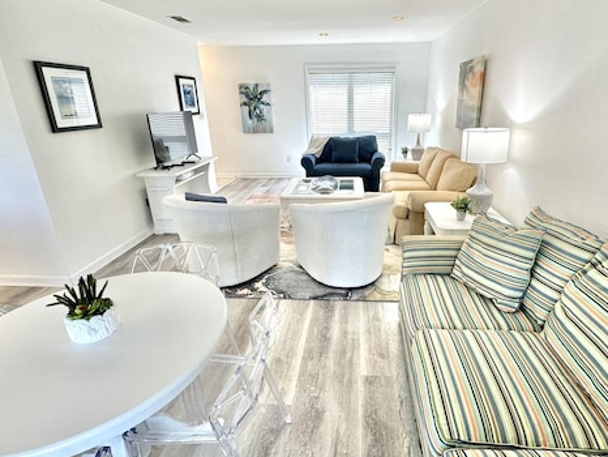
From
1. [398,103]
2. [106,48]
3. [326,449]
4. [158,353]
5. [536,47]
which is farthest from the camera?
[398,103]

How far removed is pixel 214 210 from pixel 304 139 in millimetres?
4324

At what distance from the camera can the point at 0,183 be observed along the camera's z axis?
2.93 m

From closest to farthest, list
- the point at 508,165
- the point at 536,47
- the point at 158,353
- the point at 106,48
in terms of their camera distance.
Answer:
the point at 158,353 → the point at 536,47 → the point at 508,165 → the point at 106,48

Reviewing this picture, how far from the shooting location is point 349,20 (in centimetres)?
409

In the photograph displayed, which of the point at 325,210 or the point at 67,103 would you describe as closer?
the point at 325,210

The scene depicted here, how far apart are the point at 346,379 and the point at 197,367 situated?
105 centimetres

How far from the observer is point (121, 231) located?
12.6 feet

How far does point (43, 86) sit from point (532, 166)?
3.79 m

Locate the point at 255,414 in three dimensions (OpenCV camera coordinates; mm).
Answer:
(-234, 938, 1800)

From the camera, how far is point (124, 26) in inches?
151

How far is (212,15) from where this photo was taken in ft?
12.6

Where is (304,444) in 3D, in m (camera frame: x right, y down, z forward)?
(0.01, 0.99, 1.61)

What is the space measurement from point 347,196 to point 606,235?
240cm

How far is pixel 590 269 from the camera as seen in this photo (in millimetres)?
1326

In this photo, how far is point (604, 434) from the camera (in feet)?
3.43

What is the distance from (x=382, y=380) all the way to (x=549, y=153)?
1.81 meters

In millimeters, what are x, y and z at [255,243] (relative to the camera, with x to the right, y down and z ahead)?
(-384, 119, 2899)

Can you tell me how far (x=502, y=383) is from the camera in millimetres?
1229

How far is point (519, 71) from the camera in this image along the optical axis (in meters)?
2.49

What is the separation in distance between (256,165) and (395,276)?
4683 millimetres

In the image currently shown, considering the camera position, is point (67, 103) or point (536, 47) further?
point (67, 103)

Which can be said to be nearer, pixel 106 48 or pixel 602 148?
pixel 602 148
